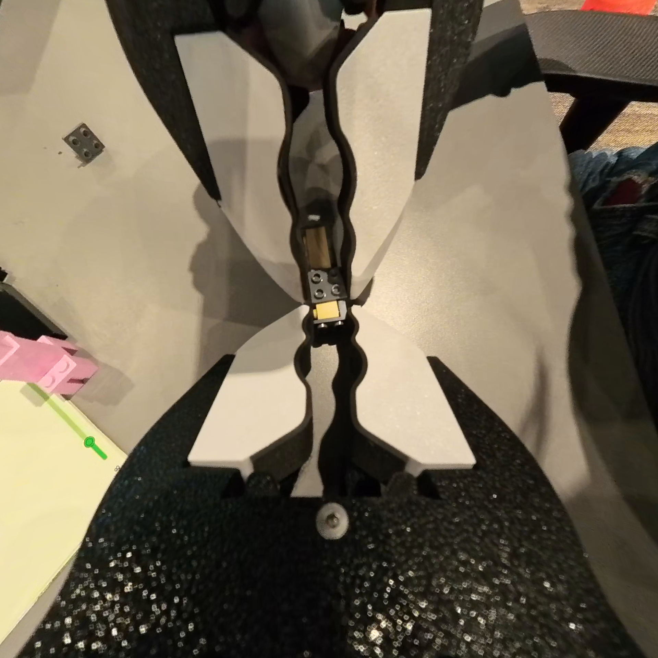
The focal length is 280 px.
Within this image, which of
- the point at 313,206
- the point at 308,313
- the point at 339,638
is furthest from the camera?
the point at 313,206

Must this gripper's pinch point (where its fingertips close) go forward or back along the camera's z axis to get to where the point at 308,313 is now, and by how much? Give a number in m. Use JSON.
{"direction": "back", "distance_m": 0.024}

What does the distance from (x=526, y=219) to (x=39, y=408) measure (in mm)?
278

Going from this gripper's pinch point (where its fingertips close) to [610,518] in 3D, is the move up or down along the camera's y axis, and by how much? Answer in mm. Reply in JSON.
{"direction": "down", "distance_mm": 92}

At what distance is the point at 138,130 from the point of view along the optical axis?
181mm

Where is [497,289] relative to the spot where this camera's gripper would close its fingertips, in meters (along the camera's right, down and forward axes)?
(0.092, -0.013, 0.008)

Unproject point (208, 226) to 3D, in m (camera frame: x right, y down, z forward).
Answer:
(-0.071, -0.060, 0.162)

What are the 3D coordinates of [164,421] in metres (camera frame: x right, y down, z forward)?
(-0.043, 0.024, 0.072)

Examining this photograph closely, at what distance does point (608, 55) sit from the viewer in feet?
0.88

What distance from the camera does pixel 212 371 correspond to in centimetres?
8.8

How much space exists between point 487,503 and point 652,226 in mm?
226

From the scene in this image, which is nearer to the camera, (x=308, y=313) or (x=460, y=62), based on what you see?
(x=460, y=62)

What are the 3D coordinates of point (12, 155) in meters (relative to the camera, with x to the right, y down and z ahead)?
(-0.201, -0.110, 0.175)

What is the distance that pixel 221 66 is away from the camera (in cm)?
7.6

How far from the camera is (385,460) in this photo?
68 mm

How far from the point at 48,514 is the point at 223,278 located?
0.13m

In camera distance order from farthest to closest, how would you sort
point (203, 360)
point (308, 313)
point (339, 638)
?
point (203, 360) > point (308, 313) > point (339, 638)

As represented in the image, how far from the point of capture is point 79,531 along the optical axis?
4.69 inches

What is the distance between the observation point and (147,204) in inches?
6.53

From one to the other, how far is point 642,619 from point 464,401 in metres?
0.14

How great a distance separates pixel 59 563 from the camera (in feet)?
0.38

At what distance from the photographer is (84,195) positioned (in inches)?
6.58

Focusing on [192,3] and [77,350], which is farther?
[77,350]

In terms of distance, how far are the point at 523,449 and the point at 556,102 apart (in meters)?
1.54

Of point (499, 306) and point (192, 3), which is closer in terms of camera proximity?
point (192, 3)

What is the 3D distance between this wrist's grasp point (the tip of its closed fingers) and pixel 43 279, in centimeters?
15.9

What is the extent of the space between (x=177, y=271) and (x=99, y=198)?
72mm
